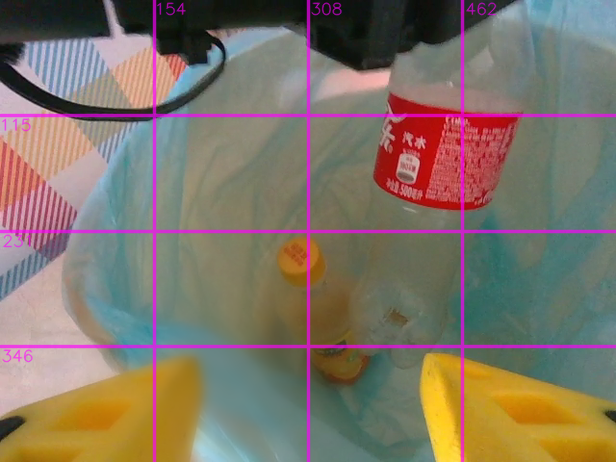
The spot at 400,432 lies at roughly 0.355 m from the camera.
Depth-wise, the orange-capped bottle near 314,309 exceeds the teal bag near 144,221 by 0.094 m.
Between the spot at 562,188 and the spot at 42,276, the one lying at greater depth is the spot at 42,276.
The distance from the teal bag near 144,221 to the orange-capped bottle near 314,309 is 0.139 m.
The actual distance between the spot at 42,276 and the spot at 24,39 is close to 0.580 m.
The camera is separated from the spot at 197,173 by 0.227 m.
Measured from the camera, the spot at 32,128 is 0.524 m away.
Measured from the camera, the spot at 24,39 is 0.090 m away.
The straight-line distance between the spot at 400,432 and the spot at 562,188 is 0.262 m.
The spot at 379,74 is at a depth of 0.268 m.
